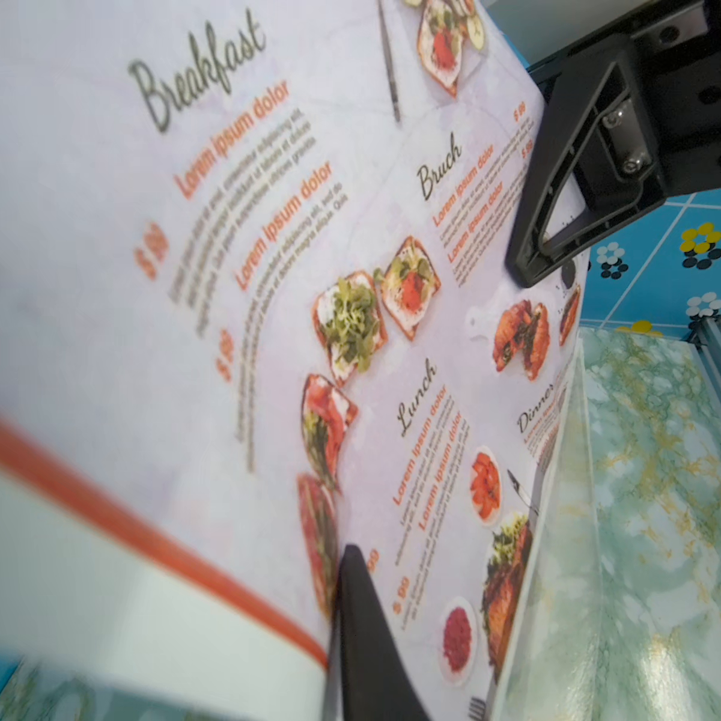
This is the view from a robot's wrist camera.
Query: Say whether the arm needs to shift left or right to align with the menu. Return JSON.
Result: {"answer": "left"}
Query: In its own camera frame, must the tool tip rise or drop to point straight at the menu? Return JSON.
Result: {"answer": "up"}
